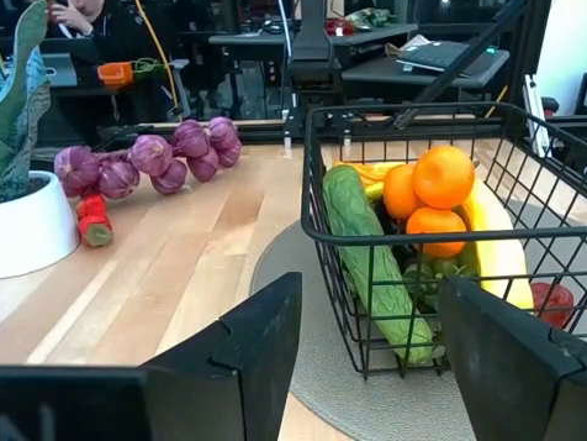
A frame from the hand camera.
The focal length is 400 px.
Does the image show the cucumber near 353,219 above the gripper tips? Yes.
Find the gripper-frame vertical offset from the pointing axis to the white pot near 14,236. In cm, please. It's 8.3 centimetres down in the gripper's frame.
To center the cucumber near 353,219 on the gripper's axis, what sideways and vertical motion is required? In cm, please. Move the gripper 0.2 centimetres to the right and 4.7 centimetres down.
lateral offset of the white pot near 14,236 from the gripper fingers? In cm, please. Close to 31.2 centimetres to the left.
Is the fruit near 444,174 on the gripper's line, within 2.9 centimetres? no
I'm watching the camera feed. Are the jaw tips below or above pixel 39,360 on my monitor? The jaw tips appear above pixel 39,360 in the photo.
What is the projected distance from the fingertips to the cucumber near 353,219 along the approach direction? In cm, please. It's 19.1 centimetres.
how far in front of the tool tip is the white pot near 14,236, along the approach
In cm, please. 24.5 centimetres ahead.
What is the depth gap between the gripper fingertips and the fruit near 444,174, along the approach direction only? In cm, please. About 18.5 centimetres, forward only.
